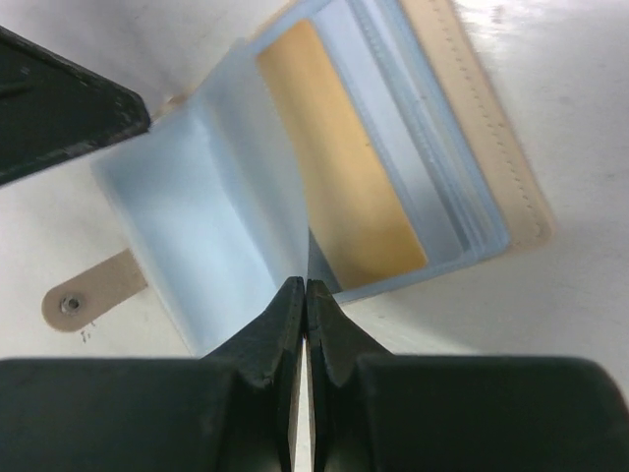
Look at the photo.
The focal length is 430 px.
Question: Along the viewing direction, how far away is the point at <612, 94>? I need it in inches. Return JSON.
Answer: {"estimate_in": 4.5}

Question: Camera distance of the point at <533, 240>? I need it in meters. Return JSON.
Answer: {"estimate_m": 0.134}

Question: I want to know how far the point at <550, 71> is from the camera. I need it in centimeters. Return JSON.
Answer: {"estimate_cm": 11.8}

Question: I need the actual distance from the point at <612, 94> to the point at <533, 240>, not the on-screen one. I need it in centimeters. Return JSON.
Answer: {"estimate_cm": 4.6}

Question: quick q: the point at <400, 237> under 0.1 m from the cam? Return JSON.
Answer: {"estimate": false}

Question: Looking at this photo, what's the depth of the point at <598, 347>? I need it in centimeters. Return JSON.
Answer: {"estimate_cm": 13.6}

